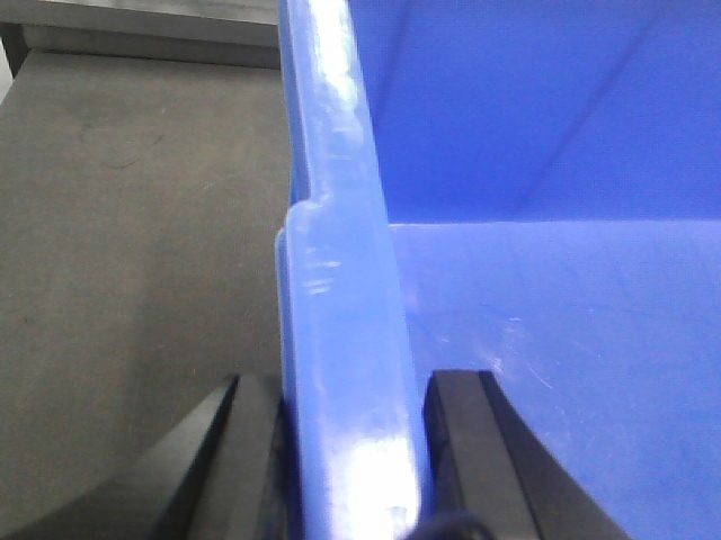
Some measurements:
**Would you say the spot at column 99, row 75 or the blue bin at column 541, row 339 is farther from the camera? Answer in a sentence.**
The spot at column 99, row 75 is farther.

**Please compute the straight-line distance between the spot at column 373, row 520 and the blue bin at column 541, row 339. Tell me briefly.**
~25.4 centimeters

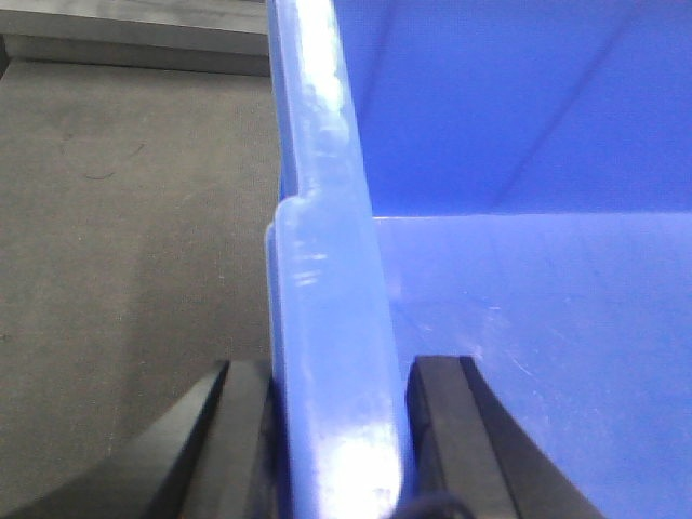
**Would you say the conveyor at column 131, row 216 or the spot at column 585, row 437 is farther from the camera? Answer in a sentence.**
The conveyor at column 131, row 216 is farther.

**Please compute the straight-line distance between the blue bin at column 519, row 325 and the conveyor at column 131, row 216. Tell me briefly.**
~52.7 centimeters

